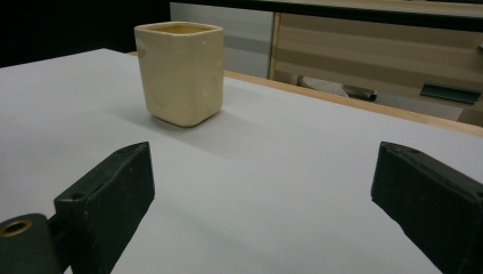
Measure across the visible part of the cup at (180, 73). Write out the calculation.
True size ~ 9.5 cm
Edge pixels: (142, 75), (222, 72)
Size in the image = sqrt((222 - 142)**2 + (75 - 72)**2) = 80 px
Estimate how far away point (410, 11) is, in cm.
88.2
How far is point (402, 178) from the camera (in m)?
0.082
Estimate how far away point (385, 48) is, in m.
1.197
